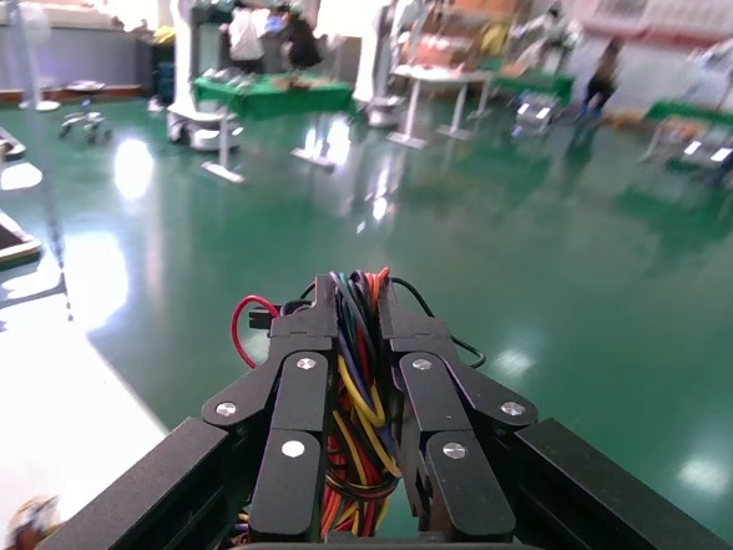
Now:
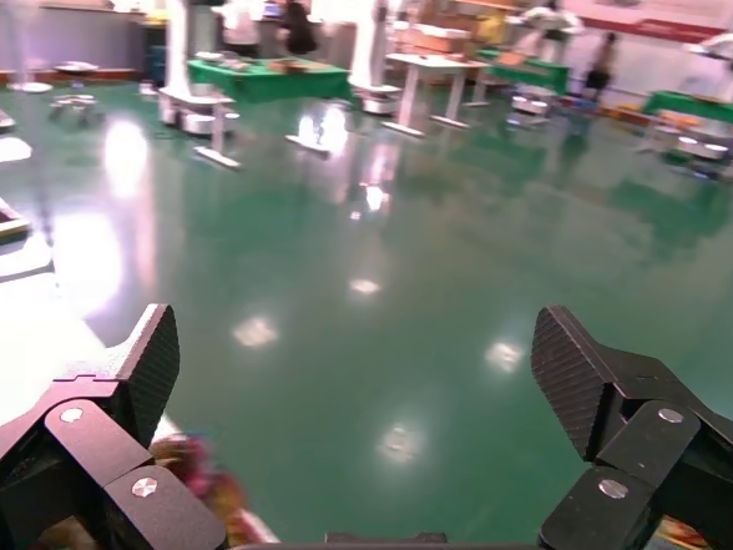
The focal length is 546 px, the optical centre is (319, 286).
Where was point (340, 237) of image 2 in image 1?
[345, 250]
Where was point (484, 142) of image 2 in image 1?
[488, 153]
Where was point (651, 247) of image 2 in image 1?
[656, 256]
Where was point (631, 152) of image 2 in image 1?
[636, 161]
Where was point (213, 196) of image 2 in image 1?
[219, 212]
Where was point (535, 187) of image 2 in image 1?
[539, 197]
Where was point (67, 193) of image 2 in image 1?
[77, 212]
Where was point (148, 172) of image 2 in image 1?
[156, 189]
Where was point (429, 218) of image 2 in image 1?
[433, 231]
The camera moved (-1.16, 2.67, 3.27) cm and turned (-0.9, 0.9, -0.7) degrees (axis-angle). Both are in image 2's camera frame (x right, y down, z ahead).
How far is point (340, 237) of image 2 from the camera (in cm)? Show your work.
Match in image 1: (345, 250)
Lens distortion: small
With the camera's turn undone = (345, 250) rotated by (0.9, -0.9, 0.7) degrees = (337, 242)
Shift in y = 242 - 237 = 5 px, too small to triangulate
Depth ≈ 284.1 cm
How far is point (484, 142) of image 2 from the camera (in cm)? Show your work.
Match in image 1: (488, 153)
Lens distortion: small
With the camera's turn undone = (488, 153) rotated by (0.9, -0.9, 0.7) degrees = (481, 147)
Shift in y = 147 - 142 = 5 px, too small to triangulate
Depth ≈ 481.0 cm
